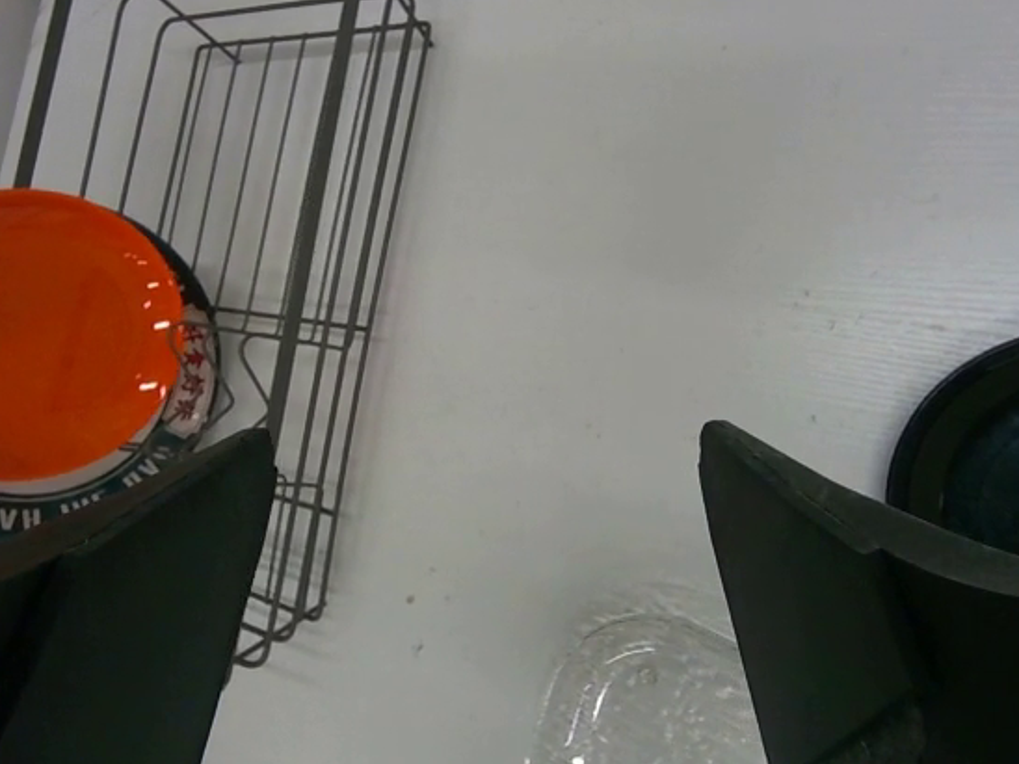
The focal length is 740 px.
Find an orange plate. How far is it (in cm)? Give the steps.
Pixel: (51, 303)
Opposite edges: (47, 192), (47, 474)
Apparent span = 474 − 192 = 282 px
Physical span ≈ 15.4 cm
Depth = focal length × physical span ÷ apparent span = 740 × 15.4 ÷ 282 = 40.4 cm
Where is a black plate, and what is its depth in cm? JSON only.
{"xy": [997, 461], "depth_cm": 30.0}
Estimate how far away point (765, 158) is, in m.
0.365
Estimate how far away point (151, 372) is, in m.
0.417
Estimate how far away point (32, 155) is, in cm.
47.7
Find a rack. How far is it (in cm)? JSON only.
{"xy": [240, 125], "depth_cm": 53.7}
